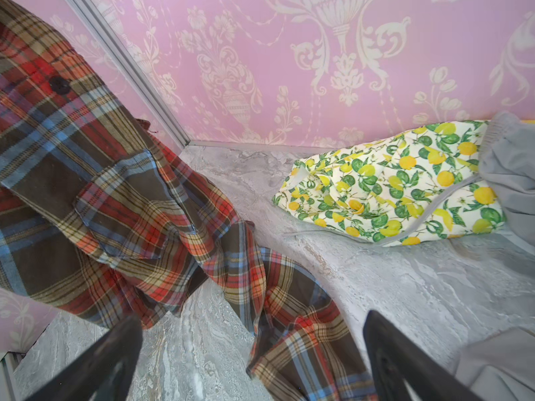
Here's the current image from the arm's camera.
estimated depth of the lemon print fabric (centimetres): 34
